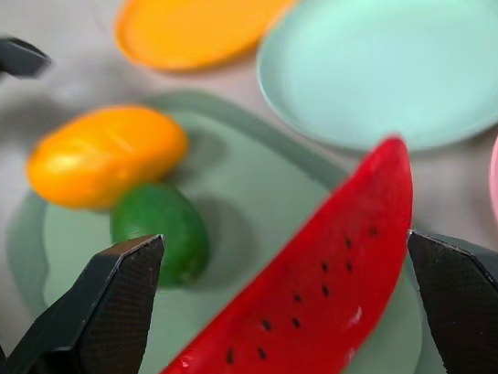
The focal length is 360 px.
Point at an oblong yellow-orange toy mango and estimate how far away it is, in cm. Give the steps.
Pixel: (112, 150)
Edges: (38, 194), (169, 118)
Size in pixels = sqrt((169 - 38)^2 + (194 - 118)^2) = 151 px
Actual size ≈ 10.1 cm
Distance from the camera = focal length * actual size / size in pixels = 360 * 10.1 / 151 = 24.1 cm
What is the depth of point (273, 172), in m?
0.249
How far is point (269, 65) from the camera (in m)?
0.287
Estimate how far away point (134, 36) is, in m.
0.363
